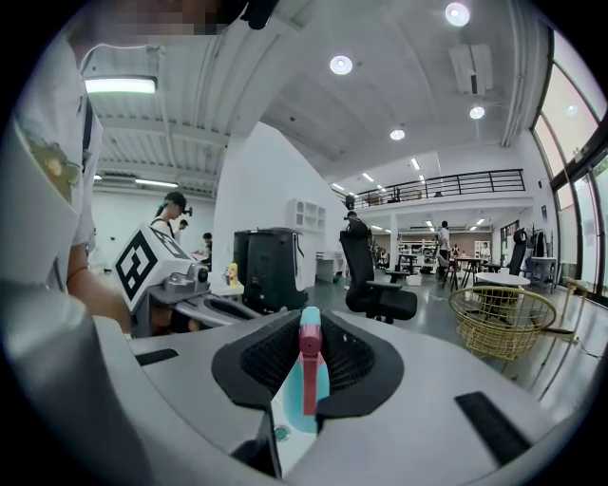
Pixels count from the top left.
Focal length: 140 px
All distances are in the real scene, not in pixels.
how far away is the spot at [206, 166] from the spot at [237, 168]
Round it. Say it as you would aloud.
one hundred eighty-two centimetres

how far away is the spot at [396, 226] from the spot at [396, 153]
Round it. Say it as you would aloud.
two hundred ninety-four centimetres

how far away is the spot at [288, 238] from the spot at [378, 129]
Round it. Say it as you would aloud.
five hundred forty centimetres

